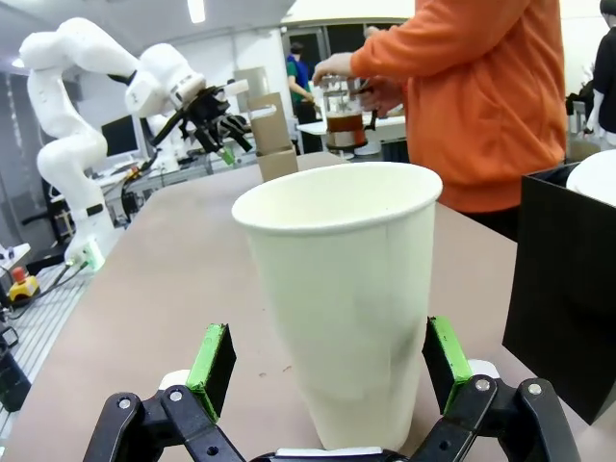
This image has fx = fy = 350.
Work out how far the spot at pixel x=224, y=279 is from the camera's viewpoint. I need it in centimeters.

The spot at pixel x=224, y=279 sits about 44.2 cm away.

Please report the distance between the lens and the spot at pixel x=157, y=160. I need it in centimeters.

About 228.0 cm.

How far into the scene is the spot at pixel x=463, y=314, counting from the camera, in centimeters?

About 29.8 cm from the camera.

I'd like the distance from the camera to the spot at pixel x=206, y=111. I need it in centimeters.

I'd estimate 70.9 cm.

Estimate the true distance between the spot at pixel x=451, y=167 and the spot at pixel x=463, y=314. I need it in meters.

Around 0.324 m.

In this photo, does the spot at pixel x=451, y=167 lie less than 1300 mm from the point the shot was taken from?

yep

